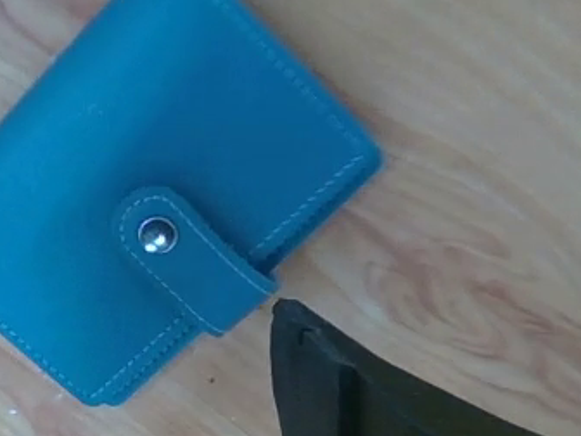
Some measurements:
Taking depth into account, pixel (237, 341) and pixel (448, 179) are 72 mm apart.
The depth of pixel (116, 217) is 180 mm.
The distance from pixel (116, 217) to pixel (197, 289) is 28 mm.
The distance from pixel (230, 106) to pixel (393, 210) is 56 mm.
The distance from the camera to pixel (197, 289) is 187 mm.
